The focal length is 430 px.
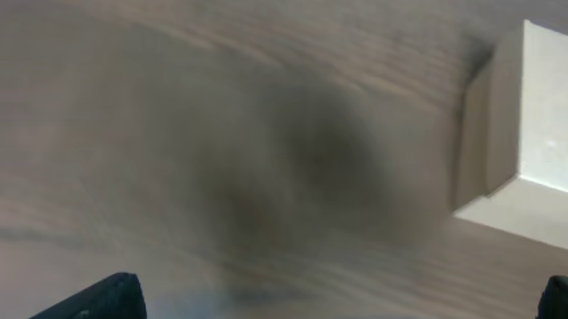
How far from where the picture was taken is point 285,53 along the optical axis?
39.1 cm

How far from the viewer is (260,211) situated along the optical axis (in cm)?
33.3

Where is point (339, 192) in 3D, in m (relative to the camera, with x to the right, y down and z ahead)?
(0.045, 0.026, 0.344)

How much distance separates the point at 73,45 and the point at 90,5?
0.04m

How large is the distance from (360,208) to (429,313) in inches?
3.67

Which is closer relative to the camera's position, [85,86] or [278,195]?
[278,195]

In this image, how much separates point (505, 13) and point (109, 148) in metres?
0.41

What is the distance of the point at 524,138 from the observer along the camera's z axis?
25.7 centimetres

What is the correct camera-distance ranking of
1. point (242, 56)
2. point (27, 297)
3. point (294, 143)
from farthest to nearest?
point (242, 56), point (294, 143), point (27, 297)

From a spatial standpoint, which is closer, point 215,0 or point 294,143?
point 294,143

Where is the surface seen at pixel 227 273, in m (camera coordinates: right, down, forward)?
(-0.039, 0.080, 0.314)

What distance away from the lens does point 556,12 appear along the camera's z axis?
44.9cm

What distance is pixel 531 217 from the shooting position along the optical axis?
0.30 meters

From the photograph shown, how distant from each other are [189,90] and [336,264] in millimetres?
185

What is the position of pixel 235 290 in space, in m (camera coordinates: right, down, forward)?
(-0.033, 0.091, 0.310)

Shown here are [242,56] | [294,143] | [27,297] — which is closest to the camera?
[27,297]

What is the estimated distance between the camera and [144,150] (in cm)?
34.4

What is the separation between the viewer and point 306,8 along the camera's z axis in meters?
0.41

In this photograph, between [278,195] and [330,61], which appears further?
[330,61]

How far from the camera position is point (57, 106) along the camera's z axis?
352mm

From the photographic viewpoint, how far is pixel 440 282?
32.2cm

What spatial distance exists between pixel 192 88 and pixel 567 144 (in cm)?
28.6

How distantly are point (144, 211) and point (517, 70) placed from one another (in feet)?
0.94
